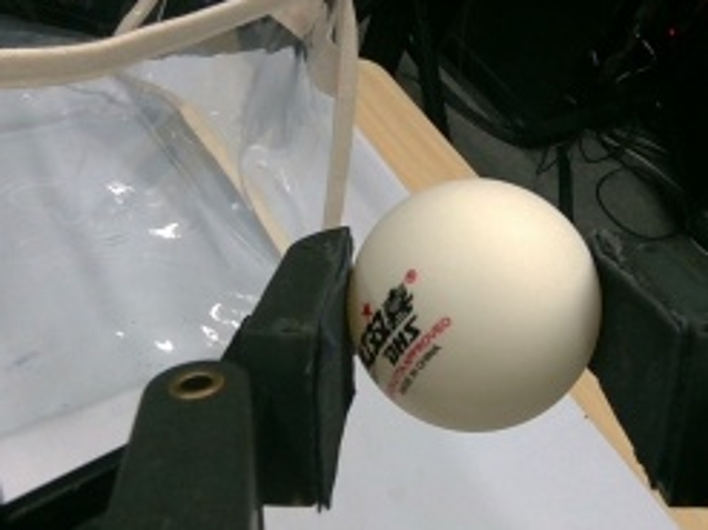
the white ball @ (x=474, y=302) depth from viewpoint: 3.3 inches
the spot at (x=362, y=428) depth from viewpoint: 13.9 inches
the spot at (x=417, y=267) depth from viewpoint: 3.4 inches
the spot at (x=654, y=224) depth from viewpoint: 63.2 inches
